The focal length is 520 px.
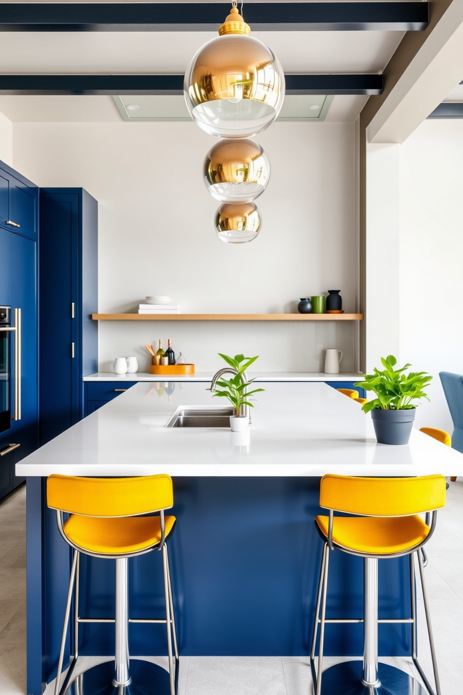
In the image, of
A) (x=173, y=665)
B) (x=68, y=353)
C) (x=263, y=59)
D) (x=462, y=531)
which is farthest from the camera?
(x=68, y=353)

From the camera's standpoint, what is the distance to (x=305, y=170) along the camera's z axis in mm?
5199

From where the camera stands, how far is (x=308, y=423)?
2.34 metres

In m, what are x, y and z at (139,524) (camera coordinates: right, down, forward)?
(-0.32, 0.62, 1.84)

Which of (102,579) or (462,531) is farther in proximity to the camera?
(462,531)

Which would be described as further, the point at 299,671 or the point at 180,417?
the point at 180,417

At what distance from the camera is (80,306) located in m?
4.64

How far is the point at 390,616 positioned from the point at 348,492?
836mm

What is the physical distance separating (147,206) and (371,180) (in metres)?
2.16

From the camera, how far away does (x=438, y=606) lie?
8.05 ft

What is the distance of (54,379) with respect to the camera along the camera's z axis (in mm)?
4609

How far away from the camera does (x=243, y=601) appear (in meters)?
2.01

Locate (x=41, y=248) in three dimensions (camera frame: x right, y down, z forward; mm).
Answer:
(-1665, -870, 4598)

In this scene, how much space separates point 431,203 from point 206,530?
13.8ft

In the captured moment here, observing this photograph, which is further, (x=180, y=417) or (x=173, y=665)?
(x=180, y=417)

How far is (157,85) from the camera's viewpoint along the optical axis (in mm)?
4070

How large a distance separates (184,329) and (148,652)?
349 centimetres

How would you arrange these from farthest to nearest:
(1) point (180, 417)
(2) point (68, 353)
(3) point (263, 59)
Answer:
(2) point (68, 353) > (1) point (180, 417) > (3) point (263, 59)

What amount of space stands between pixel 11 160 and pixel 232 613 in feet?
15.5

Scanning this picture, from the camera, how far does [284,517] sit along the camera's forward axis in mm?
1991

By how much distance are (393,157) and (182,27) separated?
2.38 meters

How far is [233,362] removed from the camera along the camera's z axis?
7.86 feet

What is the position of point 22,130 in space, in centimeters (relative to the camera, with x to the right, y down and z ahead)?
(-205, -213, 513)
